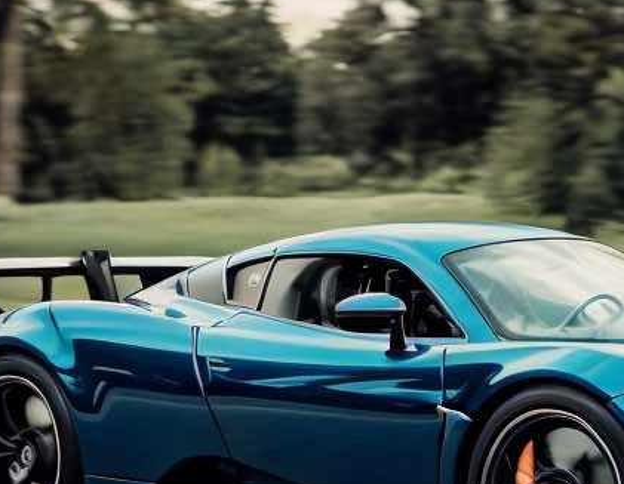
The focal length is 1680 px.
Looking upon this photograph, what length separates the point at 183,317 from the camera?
6179mm

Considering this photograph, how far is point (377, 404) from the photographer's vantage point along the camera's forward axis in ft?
17.7

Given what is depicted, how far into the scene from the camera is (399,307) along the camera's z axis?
17.4ft

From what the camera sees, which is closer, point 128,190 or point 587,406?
point 587,406

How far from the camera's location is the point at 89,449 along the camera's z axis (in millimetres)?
6223

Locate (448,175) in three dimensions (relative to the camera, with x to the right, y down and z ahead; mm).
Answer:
(2781, -1363, 34203)

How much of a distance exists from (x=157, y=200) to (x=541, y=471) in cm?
3178

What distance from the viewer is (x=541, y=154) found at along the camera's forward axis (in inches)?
1006

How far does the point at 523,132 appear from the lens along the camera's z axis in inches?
1034

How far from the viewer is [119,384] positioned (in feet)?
20.1

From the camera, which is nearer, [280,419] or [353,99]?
[280,419]

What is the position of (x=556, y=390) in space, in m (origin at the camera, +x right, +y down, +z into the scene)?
(0.73, 0.44, 5.00)

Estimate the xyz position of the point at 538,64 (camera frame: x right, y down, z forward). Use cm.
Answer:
(382, -300, 2816)

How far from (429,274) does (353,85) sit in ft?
97.1

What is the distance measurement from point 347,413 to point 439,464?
0.39 meters

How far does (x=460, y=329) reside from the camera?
17.8 ft

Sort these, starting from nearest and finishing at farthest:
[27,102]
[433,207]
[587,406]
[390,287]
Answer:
[587,406] < [390,287] < [433,207] < [27,102]

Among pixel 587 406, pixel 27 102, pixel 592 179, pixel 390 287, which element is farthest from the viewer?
pixel 27 102

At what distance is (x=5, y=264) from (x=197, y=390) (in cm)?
164

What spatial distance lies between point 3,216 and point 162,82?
9.82 meters

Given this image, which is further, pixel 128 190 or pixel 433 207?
pixel 128 190

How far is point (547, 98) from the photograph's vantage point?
1054 inches

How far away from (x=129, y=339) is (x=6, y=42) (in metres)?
28.7
